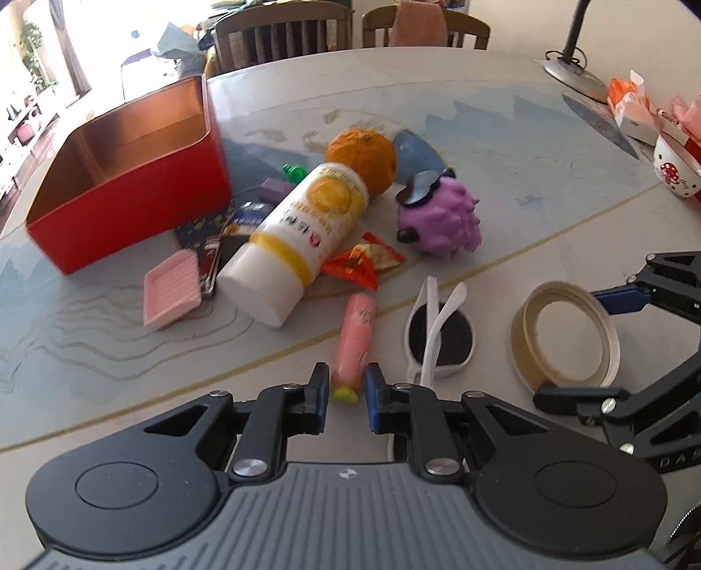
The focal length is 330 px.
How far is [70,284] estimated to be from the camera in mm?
207

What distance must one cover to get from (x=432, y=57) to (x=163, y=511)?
0.64m

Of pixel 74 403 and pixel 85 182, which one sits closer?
pixel 74 403

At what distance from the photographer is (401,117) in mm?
319

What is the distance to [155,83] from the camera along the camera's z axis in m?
2.12

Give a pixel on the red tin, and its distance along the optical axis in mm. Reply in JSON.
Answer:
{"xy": [127, 219], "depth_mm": 206}

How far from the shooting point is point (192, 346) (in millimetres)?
183

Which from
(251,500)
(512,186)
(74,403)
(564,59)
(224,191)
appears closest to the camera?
(251,500)

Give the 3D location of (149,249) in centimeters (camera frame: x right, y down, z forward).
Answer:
(-15.5, -3.4, 22.4)

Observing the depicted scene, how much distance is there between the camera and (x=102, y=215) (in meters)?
0.19

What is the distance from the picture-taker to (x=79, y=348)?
17.8 cm

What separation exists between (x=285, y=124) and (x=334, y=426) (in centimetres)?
29.7

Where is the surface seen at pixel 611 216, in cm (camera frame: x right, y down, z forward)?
(27.5, -7.8, 24.9)

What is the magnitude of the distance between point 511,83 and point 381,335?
511mm

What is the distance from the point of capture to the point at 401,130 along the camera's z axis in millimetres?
305

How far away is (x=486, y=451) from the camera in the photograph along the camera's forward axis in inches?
2.66

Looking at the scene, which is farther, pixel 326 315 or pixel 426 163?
pixel 426 163

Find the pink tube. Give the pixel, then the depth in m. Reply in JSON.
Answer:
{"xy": [352, 337], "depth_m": 0.167}

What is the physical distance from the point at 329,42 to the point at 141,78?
2462 millimetres
